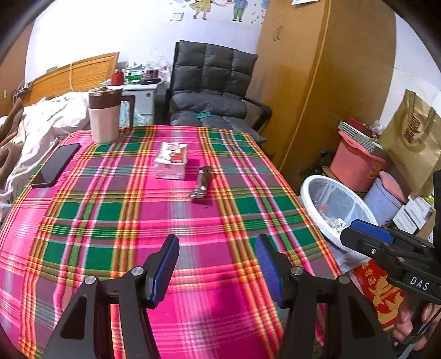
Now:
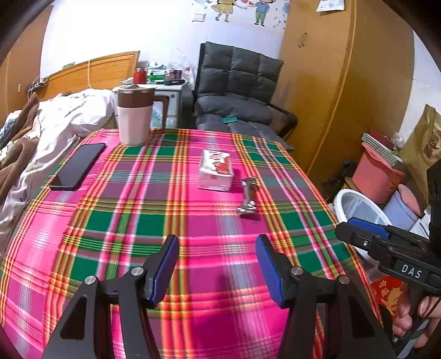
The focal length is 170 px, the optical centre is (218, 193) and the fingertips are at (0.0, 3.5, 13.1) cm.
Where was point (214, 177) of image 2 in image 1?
[168, 166]
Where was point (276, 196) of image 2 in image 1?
[233, 183]
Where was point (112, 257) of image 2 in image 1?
[76, 240]
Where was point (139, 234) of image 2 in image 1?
[100, 219]
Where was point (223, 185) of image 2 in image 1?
[178, 173]
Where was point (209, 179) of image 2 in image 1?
[164, 169]
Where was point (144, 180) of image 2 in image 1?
[109, 174]
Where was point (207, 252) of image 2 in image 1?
[155, 234]
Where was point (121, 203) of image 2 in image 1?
[88, 194]
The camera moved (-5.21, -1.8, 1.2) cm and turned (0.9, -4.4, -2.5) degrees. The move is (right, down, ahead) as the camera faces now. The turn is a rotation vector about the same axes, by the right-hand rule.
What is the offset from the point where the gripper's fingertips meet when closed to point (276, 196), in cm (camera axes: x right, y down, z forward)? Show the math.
In image 1: (233, 183)
Lens distortion: too large to triangulate
Estimated depth ≈ 29.1 cm
Right of the camera ≈ 10.3 cm
Down from the camera ≈ 0.6 cm
From the fingertips = (right, down, depth) - fingertips = (10.3, 0.6, 29.1) - (0.0, 3.5, 13.1) = (10.3, -2.9, 16.0) cm
Between the fingers? no
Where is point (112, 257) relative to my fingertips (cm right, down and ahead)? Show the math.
In image 1: (76, 240)
Lens distortion: large, but it mostly cancels out here
Without the rotation = (76, 240) rotated by (-0.9, 4.4, 2.5) degrees = (95, 234)
Shift in y = 234 - 257 = -23 px
Pixels from centre = 234 - 193 = 41 px
Depth = (focal length · move down - pixels from centre · move ahead) / shift = (170 · (-1.8) - 41 · 1.2) / (-23) = (-306 - 49.2) / (-23) = -355.2 / (-23) = 15.4 cm
Right of the camera ≈ -11.9 cm
Down from the camera ≈ 7.2 cm
From the fingertips = (right, down, depth) - fingertips = (-11.9, 7.2, 15.4) - (0.0, 3.5, 13.1) = (-11.9, 3.7, 2.3) cm
Between the fingers? no
